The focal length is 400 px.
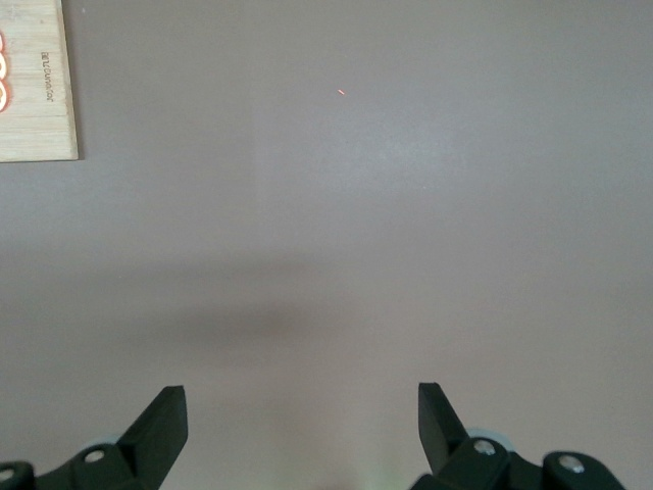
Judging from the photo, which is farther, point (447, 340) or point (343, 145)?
point (447, 340)

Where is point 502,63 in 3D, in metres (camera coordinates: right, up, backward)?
(0.264, 0.279, -0.597)

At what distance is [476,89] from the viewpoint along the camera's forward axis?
1.974ft

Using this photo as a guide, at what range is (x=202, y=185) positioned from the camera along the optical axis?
0.619 meters

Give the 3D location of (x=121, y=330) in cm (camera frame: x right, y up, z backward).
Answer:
(-34.2, -13.8, -64.8)

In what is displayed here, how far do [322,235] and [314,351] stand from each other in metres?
0.194

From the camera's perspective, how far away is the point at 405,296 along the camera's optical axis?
0.644 metres

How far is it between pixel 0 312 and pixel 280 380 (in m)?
0.473

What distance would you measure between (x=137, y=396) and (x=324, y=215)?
44.1 cm

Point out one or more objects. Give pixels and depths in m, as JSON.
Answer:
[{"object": "board", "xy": [36, 92], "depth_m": 0.583}]

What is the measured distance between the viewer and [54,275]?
2.084 feet

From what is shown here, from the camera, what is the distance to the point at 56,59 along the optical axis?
0.579 meters

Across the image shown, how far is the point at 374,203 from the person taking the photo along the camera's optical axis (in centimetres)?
62.4

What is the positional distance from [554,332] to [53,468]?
0.887 metres

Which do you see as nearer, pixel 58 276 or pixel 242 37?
pixel 242 37

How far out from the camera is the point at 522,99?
604mm

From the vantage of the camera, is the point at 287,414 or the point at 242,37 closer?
the point at 242,37

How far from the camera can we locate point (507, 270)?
25.15 inches
